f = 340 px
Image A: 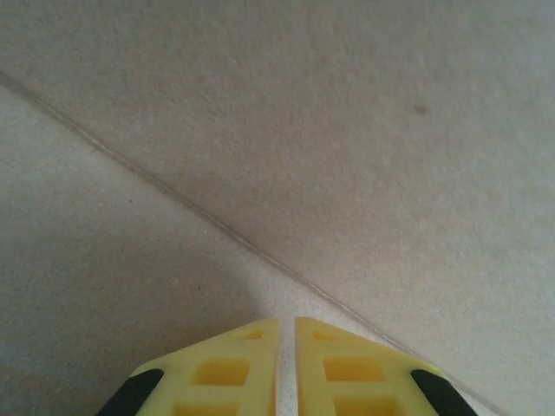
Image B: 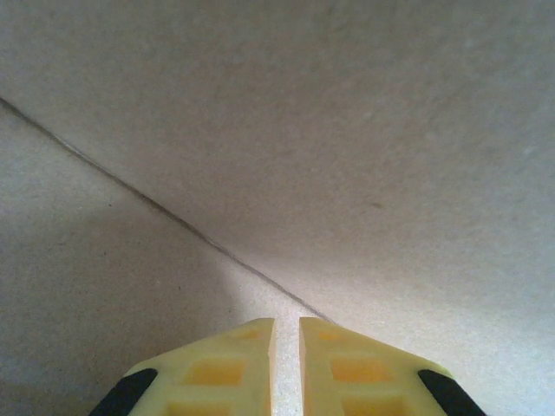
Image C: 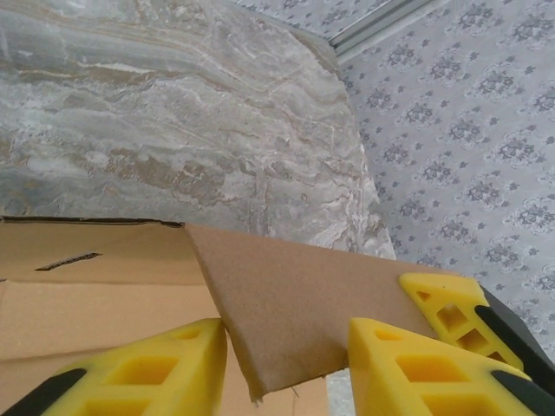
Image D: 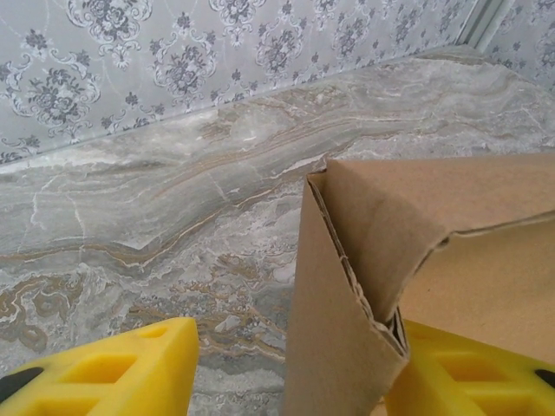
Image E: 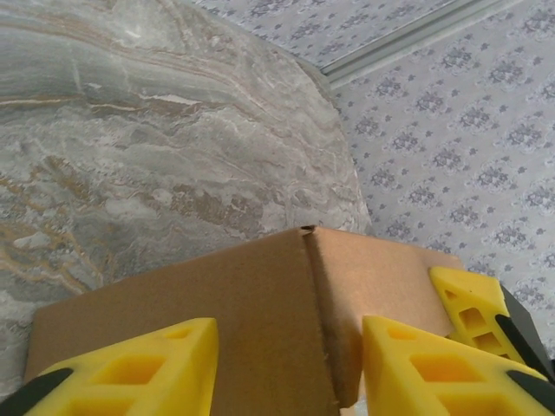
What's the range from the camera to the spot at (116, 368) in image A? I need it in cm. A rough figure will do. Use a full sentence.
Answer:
Relative to the camera, the spot at (116, 368) in image A sits at a depth of 8cm.
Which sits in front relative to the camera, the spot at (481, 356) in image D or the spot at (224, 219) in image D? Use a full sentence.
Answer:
Of the spot at (224, 219) in image D and the spot at (481, 356) in image D, the one nearer the lens is the spot at (481, 356) in image D.
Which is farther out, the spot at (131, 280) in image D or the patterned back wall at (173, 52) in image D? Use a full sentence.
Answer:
Seen from the camera, of the spot at (131, 280) in image D and the patterned back wall at (173, 52) in image D the further one is the patterned back wall at (173, 52) in image D.
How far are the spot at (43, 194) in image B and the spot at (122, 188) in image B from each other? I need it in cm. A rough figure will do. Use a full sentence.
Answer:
Measured point to point, the spot at (43, 194) in image B and the spot at (122, 188) in image B are 2cm apart.
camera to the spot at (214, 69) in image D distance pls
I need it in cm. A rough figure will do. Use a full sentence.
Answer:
Measured from the camera, the spot at (214, 69) in image D is 35cm away.
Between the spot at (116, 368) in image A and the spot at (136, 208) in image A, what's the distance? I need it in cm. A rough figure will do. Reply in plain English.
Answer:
Straight-line distance, the spot at (116, 368) in image A to the spot at (136, 208) in image A: 4cm.
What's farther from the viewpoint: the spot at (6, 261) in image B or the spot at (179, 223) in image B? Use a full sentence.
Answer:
Seen from the camera, of the spot at (6, 261) in image B and the spot at (179, 223) in image B the further one is the spot at (179, 223) in image B.
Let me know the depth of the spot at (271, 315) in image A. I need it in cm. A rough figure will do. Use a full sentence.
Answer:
The depth of the spot at (271, 315) in image A is 11cm.
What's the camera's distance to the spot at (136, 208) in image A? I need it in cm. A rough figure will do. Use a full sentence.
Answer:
Measured from the camera, the spot at (136, 208) in image A is 9cm away.
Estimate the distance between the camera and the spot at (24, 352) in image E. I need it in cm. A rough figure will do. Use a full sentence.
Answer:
Relative to the camera, the spot at (24, 352) in image E sits at a depth of 16cm.
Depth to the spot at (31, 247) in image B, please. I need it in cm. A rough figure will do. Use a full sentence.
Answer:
From where the picture was taken, the spot at (31, 247) in image B is about 7cm away.
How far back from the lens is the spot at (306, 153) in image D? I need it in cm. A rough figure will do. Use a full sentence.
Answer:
From the lens, the spot at (306, 153) in image D is about 33cm away.
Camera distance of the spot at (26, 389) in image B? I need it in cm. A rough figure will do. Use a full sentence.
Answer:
The camera sees the spot at (26, 389) in image B at a depth of 7cm.
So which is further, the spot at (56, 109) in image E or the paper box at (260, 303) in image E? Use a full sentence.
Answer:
Comparing the paper box at (260, 303) in image E and the spot at (56, 109) in image E, the more distant object is the spot at (56, 109) in image E.
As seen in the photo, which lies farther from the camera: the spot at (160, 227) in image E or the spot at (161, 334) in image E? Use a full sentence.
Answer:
Comparing the spot at (160, 227) in image E with the spot at (161, 334) in image E, the object at greater depth is the spot at (160, 227) in image E.
